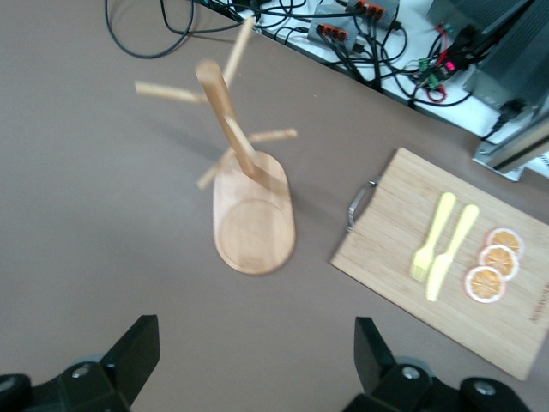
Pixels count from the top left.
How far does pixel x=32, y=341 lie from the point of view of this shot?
22.0 in
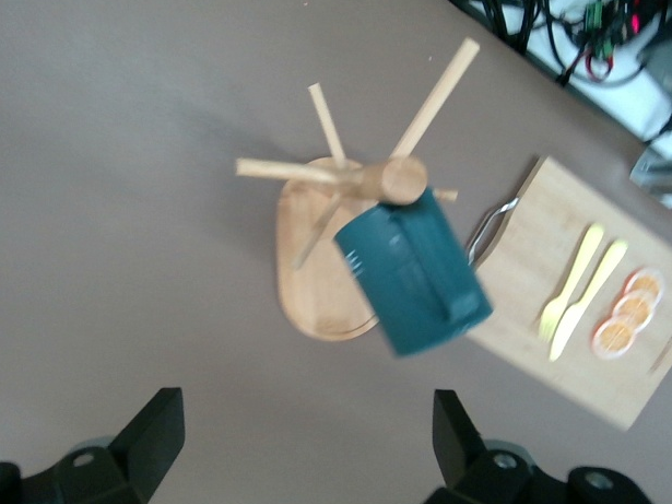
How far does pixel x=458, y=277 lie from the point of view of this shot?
9.7 in
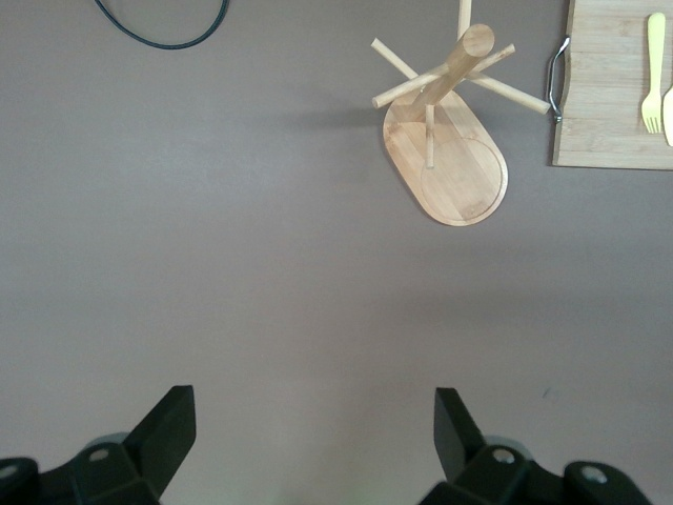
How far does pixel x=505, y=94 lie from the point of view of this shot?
14.0 in
